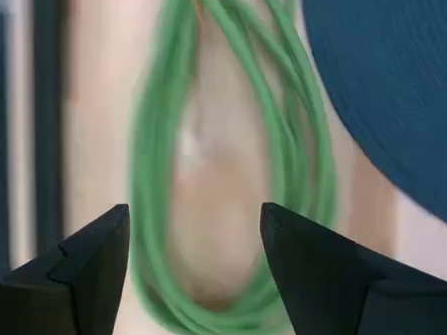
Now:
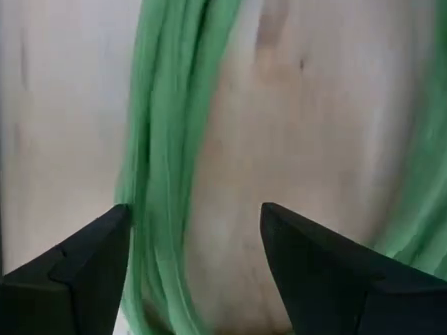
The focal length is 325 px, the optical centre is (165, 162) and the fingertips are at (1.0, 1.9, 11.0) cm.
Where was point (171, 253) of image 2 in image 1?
[159, 246]
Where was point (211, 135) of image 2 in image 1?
[175, 181]
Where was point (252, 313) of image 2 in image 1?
[212, 287]
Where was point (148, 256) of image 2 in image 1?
[144, 245]
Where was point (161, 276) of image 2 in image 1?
[152, 261]
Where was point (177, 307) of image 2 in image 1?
[165, 280]
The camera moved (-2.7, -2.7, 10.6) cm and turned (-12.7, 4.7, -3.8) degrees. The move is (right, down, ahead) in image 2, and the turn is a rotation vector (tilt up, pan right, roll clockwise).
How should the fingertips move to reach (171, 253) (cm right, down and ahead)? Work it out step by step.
Same point in image 1: (159, 246)
Lens distortion: small
With the camera's turn undone = (159, 246) rotated by (12.7, -4.7, 3.8) degrees = (130, 171)
Shift in y = 171 − 253 = -82 px
Pixels from centre = 171 − 162 = 9 px
Depth = (focal length × move down − pixels from centre × move ahead) ÷ shift = (325 × (-2.7) − 9 × 10.6) ÷ (-82) = (-877.5 − 95.4) ÷ (-82) = -972.9 ÷ (-82) = 11.9 cm
Right of the camera = (x − centre x) × depth ÷ focal length = (171 − 165) × 11.9 ÷ 325 = 0.2 cm
Down from the camera = (y − centre y) × depth ÷ focal length = (253 − 162) × 11.9 ÷ 325 = 3.3 cm
From the fingertips = (right, down, depth) − fingertips = (0.2, 3.3, 11.9) − (1.0, 1.9, 11.0) = (-0.8, 1.4, 0.9) cm
Would the fingertips close on that exact spot? maybe
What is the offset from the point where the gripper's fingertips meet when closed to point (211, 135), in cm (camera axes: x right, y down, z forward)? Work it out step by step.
Same point in image 1: (175, 181)
Lens distortion: small
With the camera's turn undone = (175, 181) rotated by (12.7, -4.7, 3.8) degrees = (149, 108)
Shift in x = 149 − 211 = -62 px
Pixels from centre = 149 − 165 = -16 px
Depth = (focal length × move right − pixels from centre × move ahead) ÷ shift = (325 × (-2.7) − (-16) × 10.6) ÷ (-62) = (-877.5 − (-169.6)) ÷ (-62) = -707.9 ÷ (-62) = 11.4 cm
Right of the camera = (x − centre x) × depth ÷ focal length = (211 − 165) × 11.4 ÷ 325 = 1.6 cm
Down from the camera = (y − centre y) × depth ÷ focal length = (135 − 162) × 11.4 ÷ 325 = -0.9 cm
From the fingertips = (right, down, depth) − fingertips = (1.6, -0.9, 11.4) − (1.0, 1.9, 11.0) = (0.6, -2.8, 0.4) cm
Would the fingertips close on that exact spot? no
